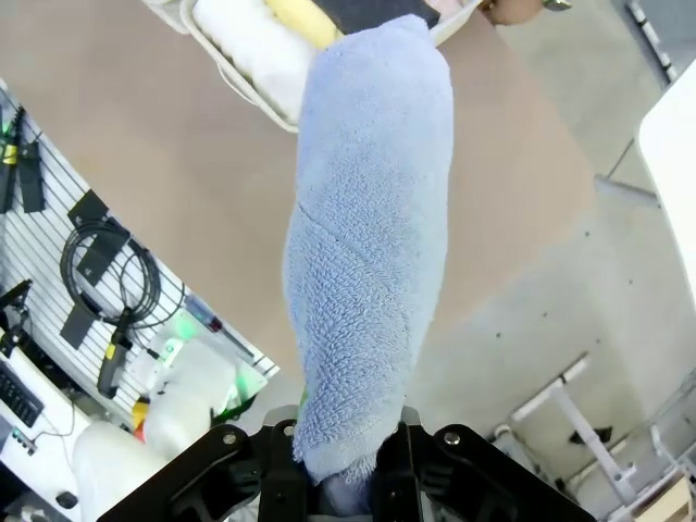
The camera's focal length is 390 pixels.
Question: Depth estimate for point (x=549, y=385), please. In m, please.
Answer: 1.816 meters

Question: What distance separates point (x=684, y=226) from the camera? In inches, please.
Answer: 23.3 inches

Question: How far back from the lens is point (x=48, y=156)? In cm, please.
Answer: 62.3 centimeters

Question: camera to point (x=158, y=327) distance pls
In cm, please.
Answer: 74.7 centimeters

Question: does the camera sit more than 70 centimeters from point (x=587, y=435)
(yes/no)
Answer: yes

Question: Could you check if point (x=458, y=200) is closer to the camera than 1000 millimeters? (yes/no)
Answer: yes

